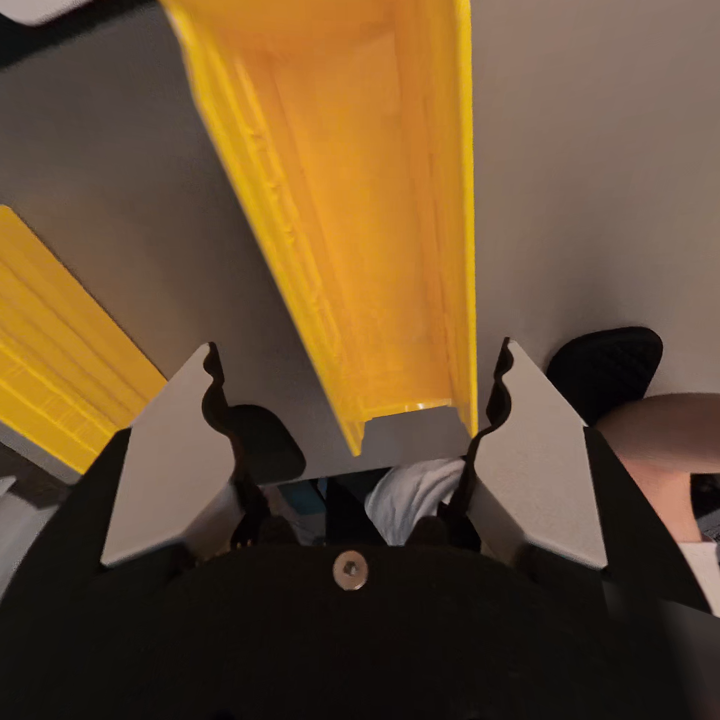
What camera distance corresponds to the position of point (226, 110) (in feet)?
0.454

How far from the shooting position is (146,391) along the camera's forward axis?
0.370 metres

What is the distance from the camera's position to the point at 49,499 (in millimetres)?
1976

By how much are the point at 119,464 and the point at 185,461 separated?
1.6 centimetres

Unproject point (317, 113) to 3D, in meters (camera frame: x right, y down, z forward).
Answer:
(-0.032, -0.185, 0.226)

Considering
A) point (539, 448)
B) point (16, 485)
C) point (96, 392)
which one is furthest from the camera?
point (16, 485)

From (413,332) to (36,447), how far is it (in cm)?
63.5

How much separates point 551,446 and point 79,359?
39.7 centimetres

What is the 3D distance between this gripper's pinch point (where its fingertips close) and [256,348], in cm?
26.4

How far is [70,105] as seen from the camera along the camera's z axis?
238mm

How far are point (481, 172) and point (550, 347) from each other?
0.760 ft

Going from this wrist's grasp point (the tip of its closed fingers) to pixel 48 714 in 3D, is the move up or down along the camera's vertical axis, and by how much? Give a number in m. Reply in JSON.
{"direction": "down", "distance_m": 0.060}

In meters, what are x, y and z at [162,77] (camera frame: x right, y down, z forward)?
(-0.149, -0.214, 0.229)

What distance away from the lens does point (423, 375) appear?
32.1 cm

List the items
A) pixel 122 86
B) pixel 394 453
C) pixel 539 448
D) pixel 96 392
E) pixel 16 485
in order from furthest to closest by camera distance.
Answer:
pixel 16 485 → pixel 394 453 → pixel 96 392 → pixel 122 86 → pixel 539 448

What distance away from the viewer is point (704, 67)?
0.226m

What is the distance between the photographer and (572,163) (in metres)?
0.263

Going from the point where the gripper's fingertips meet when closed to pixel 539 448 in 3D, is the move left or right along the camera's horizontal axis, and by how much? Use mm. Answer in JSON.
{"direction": "right", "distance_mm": 46}

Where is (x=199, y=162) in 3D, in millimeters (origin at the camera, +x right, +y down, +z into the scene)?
(-139, -171, 262)

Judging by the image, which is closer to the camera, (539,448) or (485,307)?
(539,448)

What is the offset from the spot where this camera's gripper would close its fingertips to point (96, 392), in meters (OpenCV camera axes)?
(-0.268, 0.047, 0.155)

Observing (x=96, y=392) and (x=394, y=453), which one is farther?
(x=394, y=453)

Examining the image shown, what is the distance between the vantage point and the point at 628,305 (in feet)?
1.135

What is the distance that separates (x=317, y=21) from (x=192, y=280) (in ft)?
0.812

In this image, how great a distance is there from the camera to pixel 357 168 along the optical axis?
248 mm

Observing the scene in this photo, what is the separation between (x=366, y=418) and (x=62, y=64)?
368mm

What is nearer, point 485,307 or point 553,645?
point 553,645
